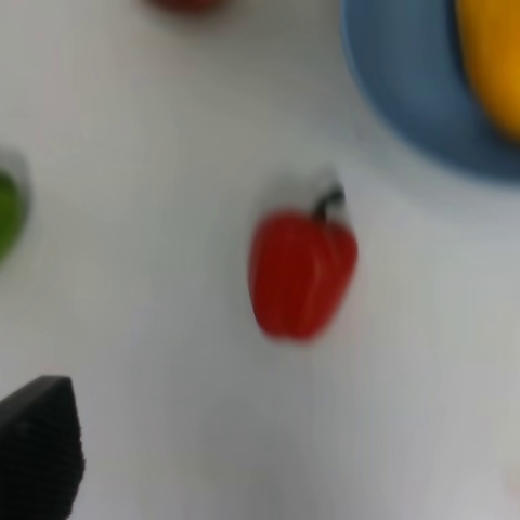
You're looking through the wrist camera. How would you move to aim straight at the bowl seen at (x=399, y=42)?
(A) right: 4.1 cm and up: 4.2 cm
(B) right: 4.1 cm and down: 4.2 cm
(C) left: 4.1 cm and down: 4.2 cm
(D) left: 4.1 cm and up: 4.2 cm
A
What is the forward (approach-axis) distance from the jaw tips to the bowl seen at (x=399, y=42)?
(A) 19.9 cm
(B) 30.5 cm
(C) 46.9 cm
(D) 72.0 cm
B
